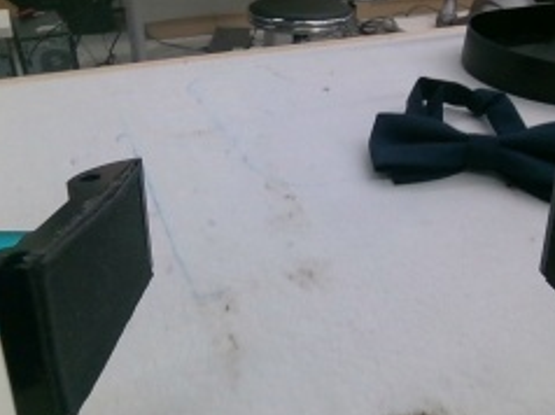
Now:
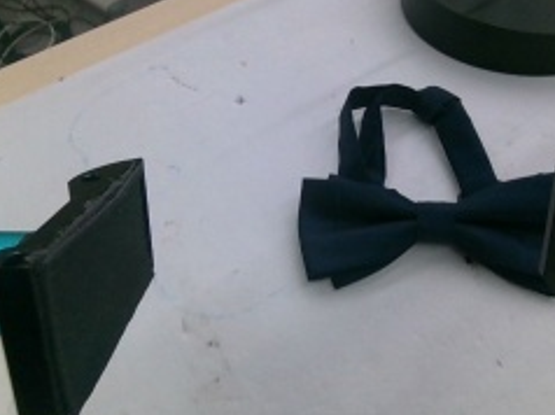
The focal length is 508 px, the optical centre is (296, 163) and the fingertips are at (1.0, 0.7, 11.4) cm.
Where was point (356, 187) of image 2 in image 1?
[419, 119]
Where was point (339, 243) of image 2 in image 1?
[402, 151]
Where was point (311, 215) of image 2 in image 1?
[380, 135]
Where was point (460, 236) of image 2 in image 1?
[503, 158]
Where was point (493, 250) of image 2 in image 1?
[531, 169]
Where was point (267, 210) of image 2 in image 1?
[342, 141]
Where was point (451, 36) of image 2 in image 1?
[503, 71]
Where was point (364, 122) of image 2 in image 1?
[428, 100]
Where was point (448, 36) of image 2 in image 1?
[501, 71]
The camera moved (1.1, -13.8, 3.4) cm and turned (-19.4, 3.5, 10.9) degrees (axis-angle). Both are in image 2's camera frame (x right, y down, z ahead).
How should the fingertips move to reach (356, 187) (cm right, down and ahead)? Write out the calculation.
Same point in image 1: (419, 119)
Lens distortion: small
Without the rotation = (419, 119) rotated by (19.4, -3.5, -10.9) degrees = (368, -87)
Disparity in y = -87 - 187 = -274 px
Pixels from centre = -87 - 163 = -250 px
Depth = (focal length * move down - pixels from centre * move ahead) / disparity = (508 * (-13.8) - (-250) * 3.4) / (-274) = (-7010.4 - (-850)) / (-274) = -6160.4 / (-274) = 22.5 cm
Right of the camera = (x - centre x) * depth / focal length = (356 - 296) * 22.5 / 508 = 2.7 cm
Down from the camera = (y - centre y) * depth / focal length = (187 - 163) * 22.5 / 508 = 1.1 cm
From the fingertips = (right, down, depth) - fingertips = (2.7, 1.1, 22.5) - (1.0, 0.7, 11.4) = (1.7, 0.4, 11.1) cm
Is that point where the fingertips would close? no
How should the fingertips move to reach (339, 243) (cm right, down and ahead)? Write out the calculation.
Same point in image 1: (402, 151)
Lens distortion: small
Without the rotation = (402, 151) rotated by (19.4, -3.5, -10.9) degrees = (355, -46)
Disparity in y = -46 - 243 = -289 px
Pixels from centre = -46 - 163 = -209 px
Depth = (focal length * move down - pixels from centre * move ahead) / disparity = (508 * (-13.8) - (-209) * 3.4) / (-289) = (-7010.4 - (-710.6)) / (-289) = -6299.8 / (-289) = 21.8 cm
Right of the camera = (x - centre x) * depth / focal length = (339 - 296) * 21.8 / 508 = 1.8 cm
Down from the camera = (y - centre y) * depth / focal length = (243 - 163) * 21.8 / 508 = 3.4 cm
From the fingertips = (right, down, depth) - fingertips = (1.8, 3.4, 21.8) - (1.0, 0.7, 11.4) = (0.8, 2.7, 10.4) cm
Is that point where the fingertips would close? no
